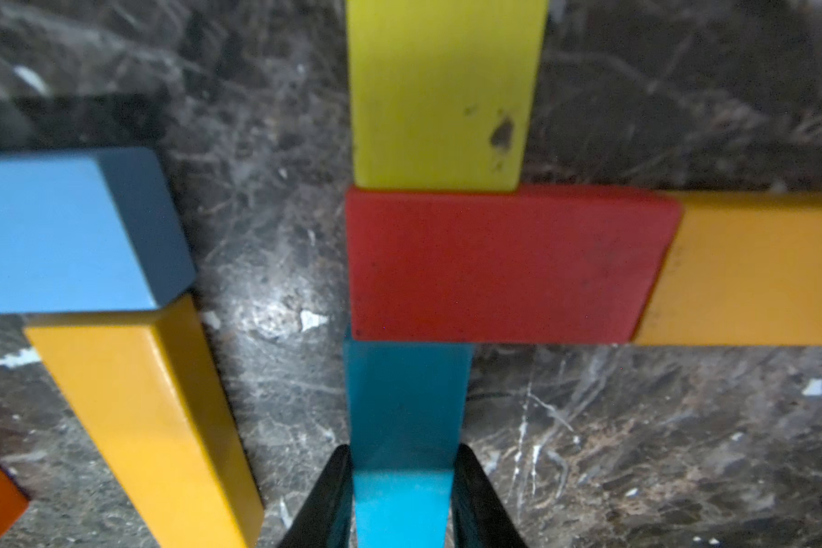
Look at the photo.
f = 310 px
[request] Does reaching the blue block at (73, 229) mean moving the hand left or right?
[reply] left
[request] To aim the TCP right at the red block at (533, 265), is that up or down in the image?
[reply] up
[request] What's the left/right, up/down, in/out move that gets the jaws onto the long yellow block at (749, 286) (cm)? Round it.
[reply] right 7 centimeters, up 6 centimeters, back 1 centimeter
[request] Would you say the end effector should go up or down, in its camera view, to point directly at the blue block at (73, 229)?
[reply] up
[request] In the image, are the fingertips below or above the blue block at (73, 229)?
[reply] below
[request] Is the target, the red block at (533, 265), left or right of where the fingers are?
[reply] right
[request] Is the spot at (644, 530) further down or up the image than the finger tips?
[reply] down
